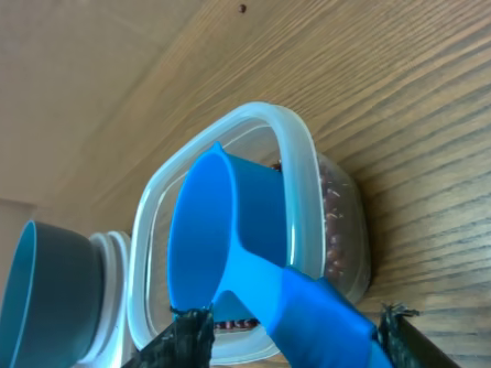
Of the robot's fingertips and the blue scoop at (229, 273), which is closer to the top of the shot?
the blue scoop at (229, 273)
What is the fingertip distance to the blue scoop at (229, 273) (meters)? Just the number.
0.055
